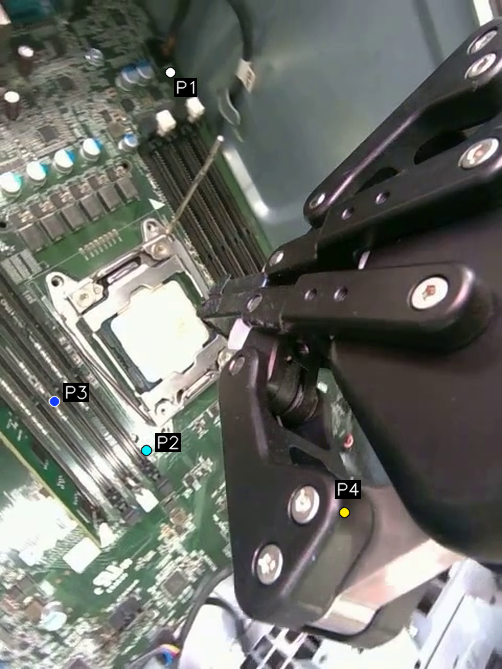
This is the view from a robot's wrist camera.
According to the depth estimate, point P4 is 65 millimeters from the camera.
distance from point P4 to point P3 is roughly 164 millimeters
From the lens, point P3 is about 191 millimeters away.
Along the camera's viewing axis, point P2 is 218 millimeters out.
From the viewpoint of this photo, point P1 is 223 millimeters away.
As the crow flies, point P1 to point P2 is 203 millimeters.
